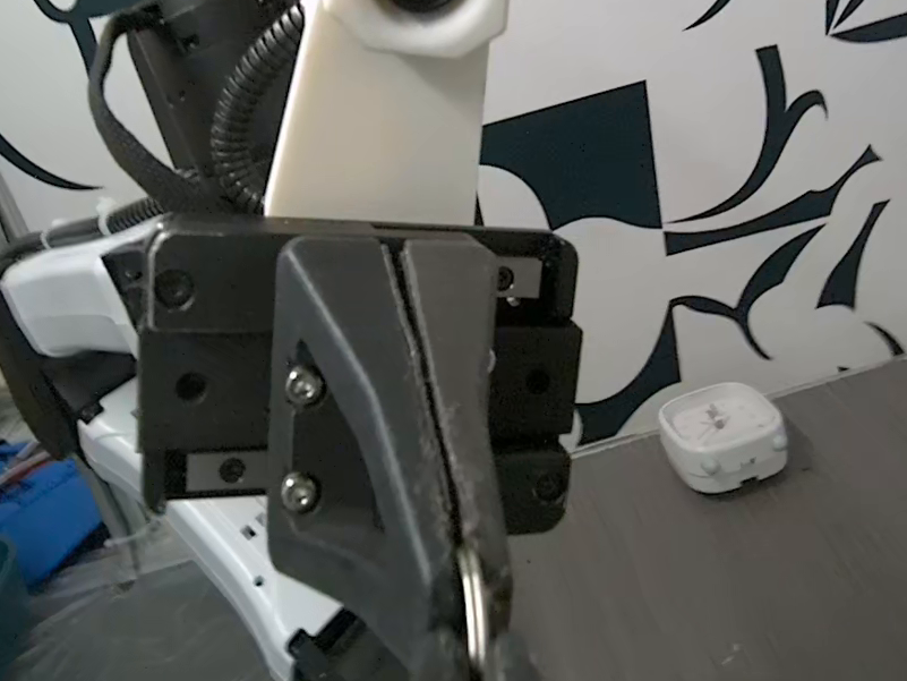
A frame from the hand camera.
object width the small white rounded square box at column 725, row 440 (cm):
9.5
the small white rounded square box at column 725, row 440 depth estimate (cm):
61.7
